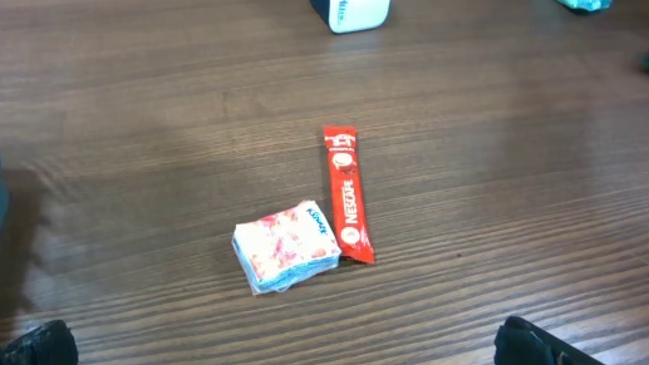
**How much do the fingers need to go left or right to get in line with the red-and-white packet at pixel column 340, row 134 in cm?**
Roughly 5.3 centimetres right.

**Along the approach vector, what's the offset from the TCP to the package at pixel column 284, row 245 in cm?**
18.7 centimetres forward.

**Along the approach direction, how far must the gripper still advance to reach the red-and-white packet in cm?**
The red-and-white packet is 32.2 centimetres ahead.

